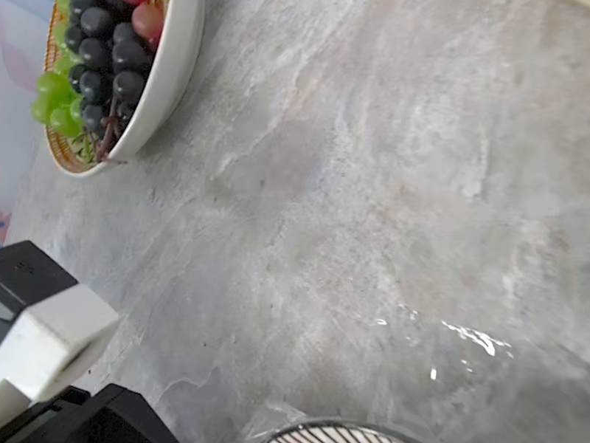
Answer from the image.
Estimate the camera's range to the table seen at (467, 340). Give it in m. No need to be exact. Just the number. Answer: 0.17
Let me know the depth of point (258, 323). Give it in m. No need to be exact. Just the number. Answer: 0.26
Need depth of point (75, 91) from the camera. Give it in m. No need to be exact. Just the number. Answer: 0.37
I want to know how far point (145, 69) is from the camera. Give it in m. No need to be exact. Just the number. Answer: 0.34
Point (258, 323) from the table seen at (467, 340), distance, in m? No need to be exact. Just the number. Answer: 0.12
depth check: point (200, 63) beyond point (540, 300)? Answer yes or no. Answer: Yes
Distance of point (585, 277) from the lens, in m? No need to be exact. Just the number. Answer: 0.14
